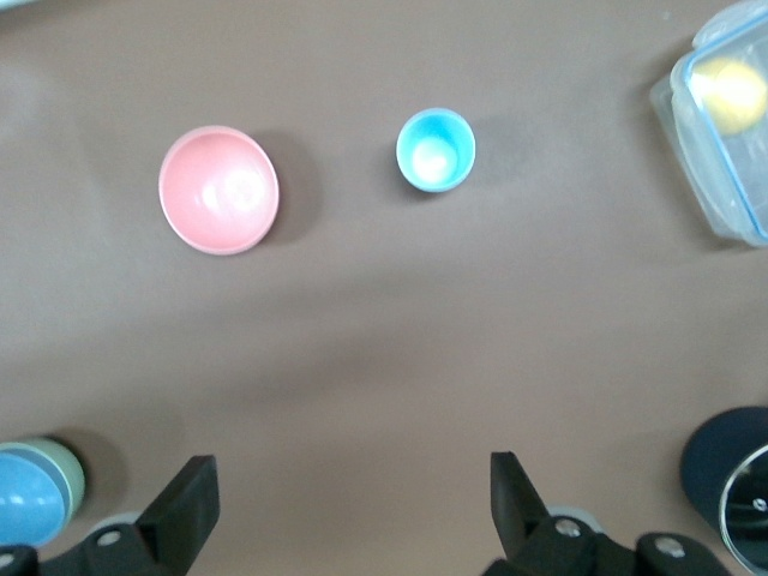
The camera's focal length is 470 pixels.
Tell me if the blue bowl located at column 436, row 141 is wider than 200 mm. no
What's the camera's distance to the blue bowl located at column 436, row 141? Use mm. 523
